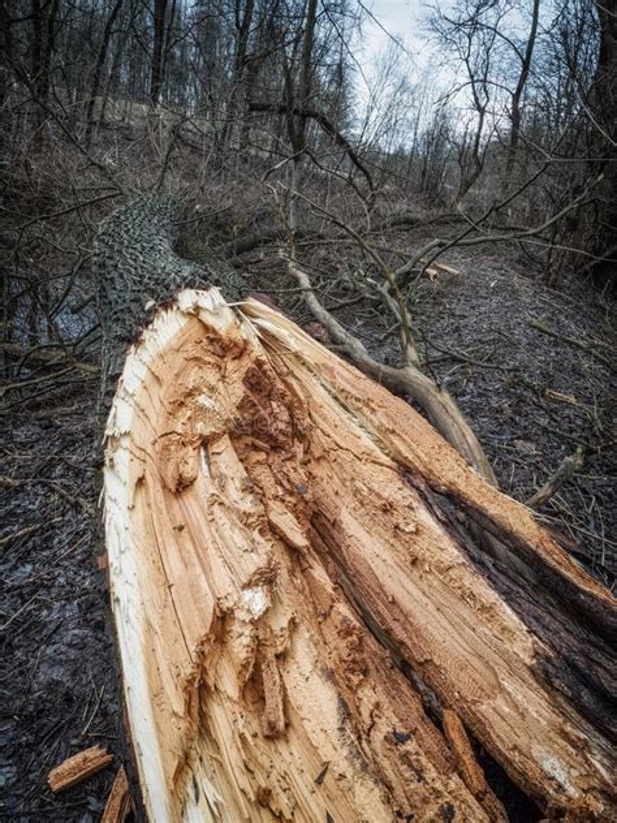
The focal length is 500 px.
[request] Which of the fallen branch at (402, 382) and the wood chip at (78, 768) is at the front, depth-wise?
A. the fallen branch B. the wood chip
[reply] B
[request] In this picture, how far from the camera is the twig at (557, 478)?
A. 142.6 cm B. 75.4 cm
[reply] A
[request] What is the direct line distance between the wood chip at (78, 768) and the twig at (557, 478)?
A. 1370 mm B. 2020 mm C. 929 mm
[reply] A
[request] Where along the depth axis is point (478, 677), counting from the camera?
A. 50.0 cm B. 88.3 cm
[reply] B
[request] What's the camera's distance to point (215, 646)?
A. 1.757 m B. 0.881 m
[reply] B
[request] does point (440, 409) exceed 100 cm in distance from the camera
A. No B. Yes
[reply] B
